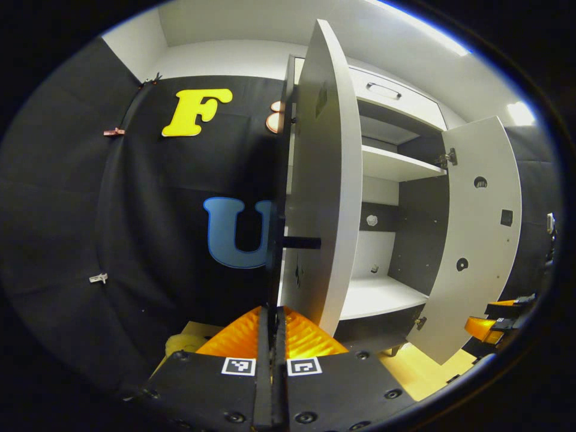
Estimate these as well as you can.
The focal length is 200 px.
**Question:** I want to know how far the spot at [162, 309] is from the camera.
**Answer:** approx. 576 mm

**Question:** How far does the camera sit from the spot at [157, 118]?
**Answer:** approx. 549 mm

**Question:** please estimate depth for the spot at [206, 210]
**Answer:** approx. 686 mm

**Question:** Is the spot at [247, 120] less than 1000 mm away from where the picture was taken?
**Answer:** yes

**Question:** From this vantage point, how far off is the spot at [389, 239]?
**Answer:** approx. 581 mm

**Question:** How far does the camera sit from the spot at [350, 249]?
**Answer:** approx. 130 mm

